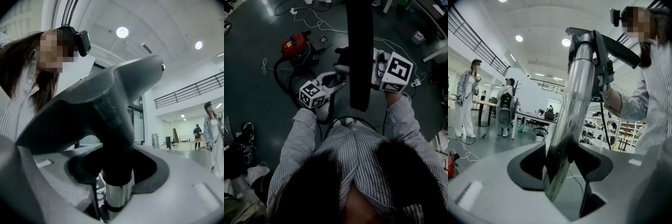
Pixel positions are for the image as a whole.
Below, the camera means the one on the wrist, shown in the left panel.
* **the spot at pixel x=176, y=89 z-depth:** 3.09 m
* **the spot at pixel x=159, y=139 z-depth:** 3.84 m
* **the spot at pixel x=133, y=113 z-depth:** 3.45 m
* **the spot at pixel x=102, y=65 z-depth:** 3.20 m
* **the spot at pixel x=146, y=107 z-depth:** 3.85 m
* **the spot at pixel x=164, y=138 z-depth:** 4.28 m
